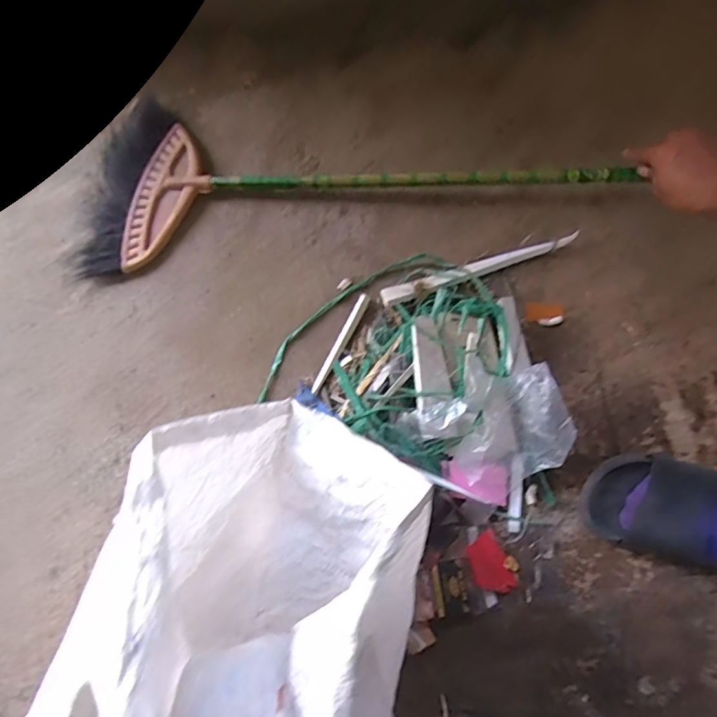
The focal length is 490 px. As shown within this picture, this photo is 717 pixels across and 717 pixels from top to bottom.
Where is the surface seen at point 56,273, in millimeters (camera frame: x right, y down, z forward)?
(-429, -121, 696)

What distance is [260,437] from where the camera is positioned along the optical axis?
1.903 feet

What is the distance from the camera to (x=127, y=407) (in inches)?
26.34

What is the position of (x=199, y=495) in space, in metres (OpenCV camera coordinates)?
(-0.175, 0.151, 0.540)

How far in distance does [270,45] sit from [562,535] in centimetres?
82.6

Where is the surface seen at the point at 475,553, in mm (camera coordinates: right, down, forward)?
(145, 242, 608)

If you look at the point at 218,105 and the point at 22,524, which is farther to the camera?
the point at 218,105

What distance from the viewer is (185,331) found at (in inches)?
26.66

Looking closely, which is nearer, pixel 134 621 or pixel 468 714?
pixel 134 621

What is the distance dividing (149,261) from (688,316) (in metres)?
0.74

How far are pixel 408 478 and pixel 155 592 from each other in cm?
22.6

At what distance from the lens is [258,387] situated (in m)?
0.67

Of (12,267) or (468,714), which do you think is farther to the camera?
(12,267)

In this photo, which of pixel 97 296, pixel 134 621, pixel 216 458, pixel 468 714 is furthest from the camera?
pixel 97 296

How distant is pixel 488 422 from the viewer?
603 millimetres

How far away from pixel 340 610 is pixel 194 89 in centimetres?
74.3

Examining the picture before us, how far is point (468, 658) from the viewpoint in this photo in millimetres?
598

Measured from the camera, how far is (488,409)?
0.61 meters

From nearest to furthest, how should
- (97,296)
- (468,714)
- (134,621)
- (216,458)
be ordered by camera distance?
(134,621), (216,458), (468,714), (97,296)

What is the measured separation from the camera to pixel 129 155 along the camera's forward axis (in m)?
0.70

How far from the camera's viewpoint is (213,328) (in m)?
0.68

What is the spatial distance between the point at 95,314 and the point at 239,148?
1.040 ft

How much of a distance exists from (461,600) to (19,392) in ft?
2.11
